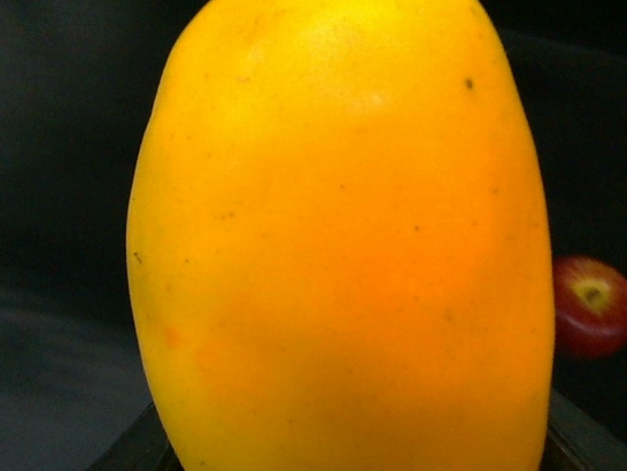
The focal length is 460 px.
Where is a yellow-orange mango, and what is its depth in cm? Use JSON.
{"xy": [339, 264], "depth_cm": 5.6}
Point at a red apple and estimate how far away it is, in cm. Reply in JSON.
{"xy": [595, 305], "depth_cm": 32.1}
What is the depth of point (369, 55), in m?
0.06
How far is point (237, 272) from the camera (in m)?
0.06
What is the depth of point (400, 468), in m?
0.06
